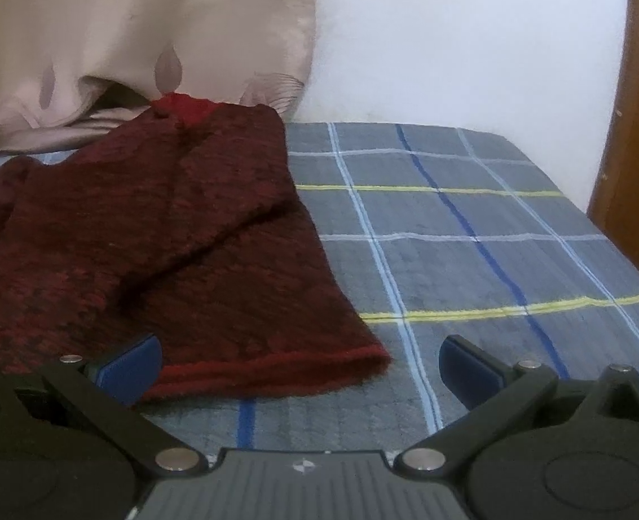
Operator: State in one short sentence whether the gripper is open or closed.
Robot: The gripper is open.
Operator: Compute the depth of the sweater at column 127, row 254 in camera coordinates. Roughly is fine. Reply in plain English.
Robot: Around 26 cm.
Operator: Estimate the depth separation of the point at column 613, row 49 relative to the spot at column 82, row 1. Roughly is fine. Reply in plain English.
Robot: Close to 8 cm.
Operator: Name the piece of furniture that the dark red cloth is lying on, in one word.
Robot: Bed
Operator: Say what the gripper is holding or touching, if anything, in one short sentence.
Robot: The gripper isn't holding anything.
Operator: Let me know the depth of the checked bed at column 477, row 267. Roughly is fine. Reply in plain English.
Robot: Roughly 34 cm from the viewpoint.
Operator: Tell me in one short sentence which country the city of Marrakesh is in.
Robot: Marrakesh is in Morocco.
